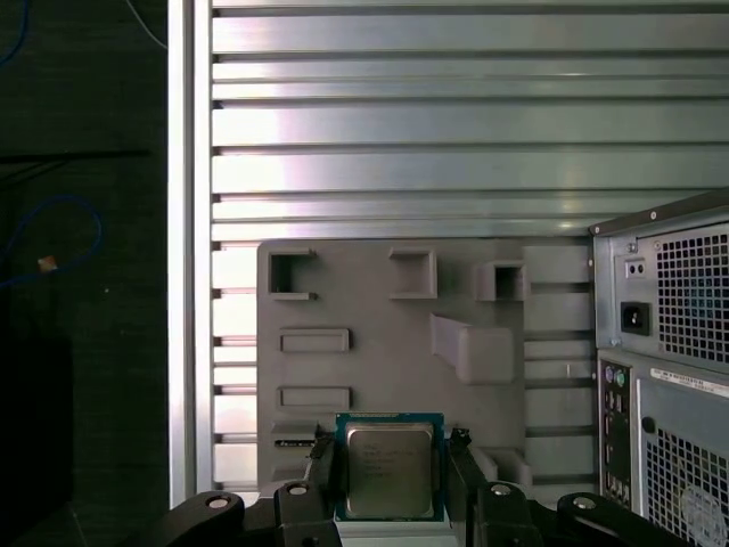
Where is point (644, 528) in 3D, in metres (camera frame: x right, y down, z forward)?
(0.054, 0.048, 0.086)

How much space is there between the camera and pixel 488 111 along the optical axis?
0.381 metres

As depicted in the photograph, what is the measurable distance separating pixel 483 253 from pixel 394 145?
11.7 centimetres

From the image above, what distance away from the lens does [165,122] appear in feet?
4.070

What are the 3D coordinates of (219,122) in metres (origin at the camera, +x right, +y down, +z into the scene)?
(-0.122, -0.133, 0.381)

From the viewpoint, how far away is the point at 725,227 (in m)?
0.252

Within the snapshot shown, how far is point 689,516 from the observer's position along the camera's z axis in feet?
0.885

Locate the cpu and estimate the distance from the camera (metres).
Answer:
[388, 476], 0.141 metres

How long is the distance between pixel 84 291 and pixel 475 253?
1207 mm

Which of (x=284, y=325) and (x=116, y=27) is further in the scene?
(x=116, y=27)

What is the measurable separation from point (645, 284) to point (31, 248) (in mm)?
1440

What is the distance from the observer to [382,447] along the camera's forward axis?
14.3 centimetres

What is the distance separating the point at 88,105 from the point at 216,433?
1250 mm

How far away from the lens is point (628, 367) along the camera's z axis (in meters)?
0.322

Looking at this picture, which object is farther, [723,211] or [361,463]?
[723,211]

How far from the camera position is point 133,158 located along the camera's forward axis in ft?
4.058

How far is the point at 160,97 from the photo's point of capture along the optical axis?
4.079 ft

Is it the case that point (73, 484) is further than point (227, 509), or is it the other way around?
point (73, 484)
